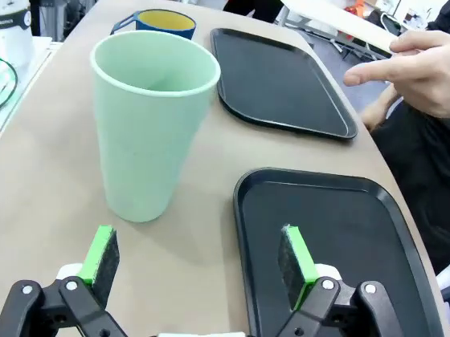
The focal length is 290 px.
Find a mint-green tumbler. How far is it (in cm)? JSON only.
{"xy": [155, 78], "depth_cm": 24.0}
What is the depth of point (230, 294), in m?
0.246
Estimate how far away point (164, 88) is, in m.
0.245
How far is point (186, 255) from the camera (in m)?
0.266
